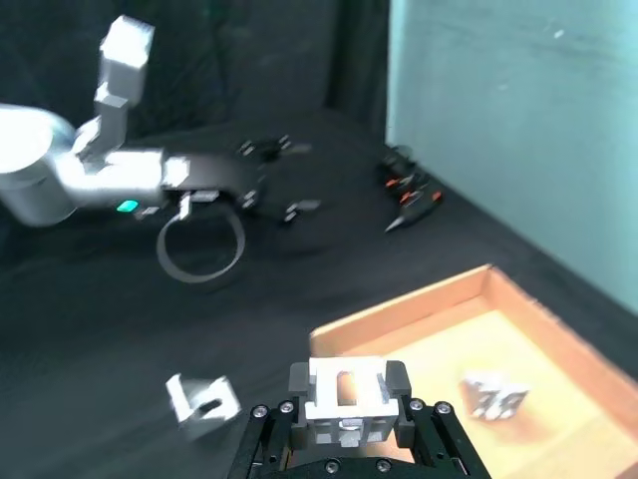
Operator: What is the distance between the camera and pixel (453, 26)?
A. 507 millimeters B. 850 millimeters
Robot: B. 850 millimeters
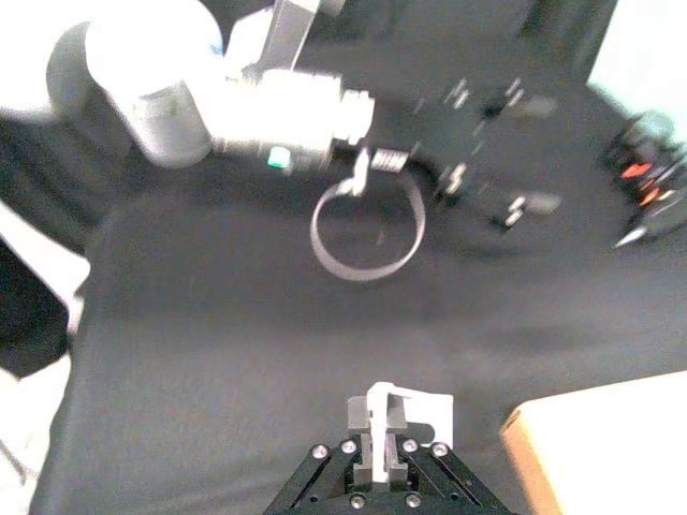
Operator: What is the distance between the camera and the angle iron seen at (399, 413)?
A. 329 millimeters B. 89 millimeters C. 172 millimeters
Robot: C. 172 millimeters
